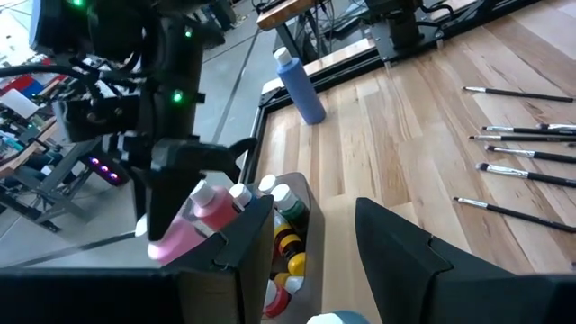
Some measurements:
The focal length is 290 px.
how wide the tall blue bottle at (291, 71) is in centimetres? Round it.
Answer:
5 cm
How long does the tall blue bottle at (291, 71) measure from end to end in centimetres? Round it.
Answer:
17 cm
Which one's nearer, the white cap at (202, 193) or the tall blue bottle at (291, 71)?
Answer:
The white cap
